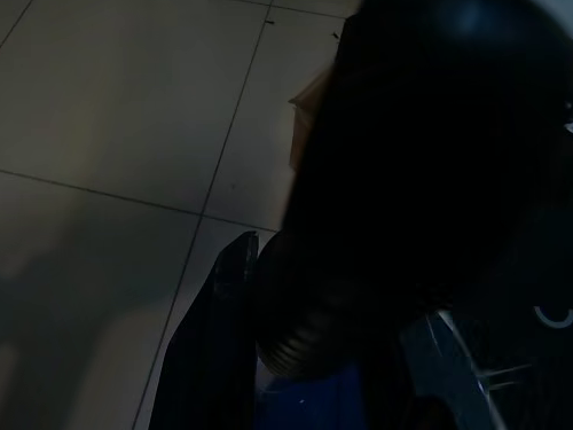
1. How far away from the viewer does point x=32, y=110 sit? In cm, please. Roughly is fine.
88 centimeters.
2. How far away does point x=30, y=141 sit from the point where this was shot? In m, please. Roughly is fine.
Somewhere near 0.85 meters.
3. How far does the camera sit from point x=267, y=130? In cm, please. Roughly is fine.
Estimated at 88 centimeters.
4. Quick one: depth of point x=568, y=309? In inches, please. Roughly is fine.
Somewhere near 29 inches.
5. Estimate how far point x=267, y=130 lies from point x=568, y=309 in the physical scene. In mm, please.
Roughly 590 millimeters in a straight line.
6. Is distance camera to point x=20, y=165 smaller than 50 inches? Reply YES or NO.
YES.
